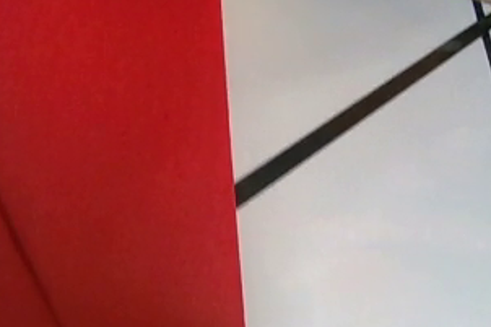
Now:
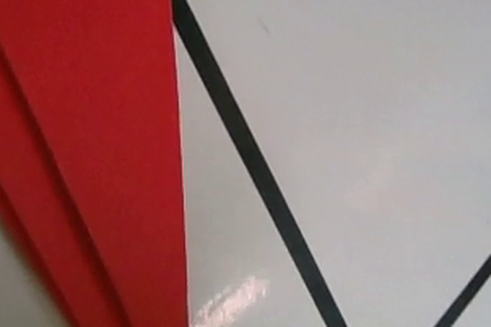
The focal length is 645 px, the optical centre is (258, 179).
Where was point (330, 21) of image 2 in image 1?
[360, 324]
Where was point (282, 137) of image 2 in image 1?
out of view
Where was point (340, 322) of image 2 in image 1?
out of view
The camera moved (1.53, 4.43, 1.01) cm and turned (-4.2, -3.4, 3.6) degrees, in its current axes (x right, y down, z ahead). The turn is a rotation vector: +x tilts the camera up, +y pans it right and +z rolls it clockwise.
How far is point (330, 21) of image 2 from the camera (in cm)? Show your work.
In image 1: (360, 324)
Lens distortion: small
With the camera's turn undone = (360, 324) rotated by (4.2, 3.4, -3.6) degrees = (405, 269)
Disparity in y = 269 - 21 = 248 px
Pixels from centre = 269 - 179 = 90 px
Depth = (focal length · move down - pixels from centre · move ahead) / disparity = (645 · 4.43 - 90 · 1.01) / 248 = (2857.35 - 90.9) / 248 = 2766.45 / 248 = 11.2 cm
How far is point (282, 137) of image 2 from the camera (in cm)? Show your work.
In image 1: out of view, so can't triangulate
Depth by eye ≈ 10.5 cm
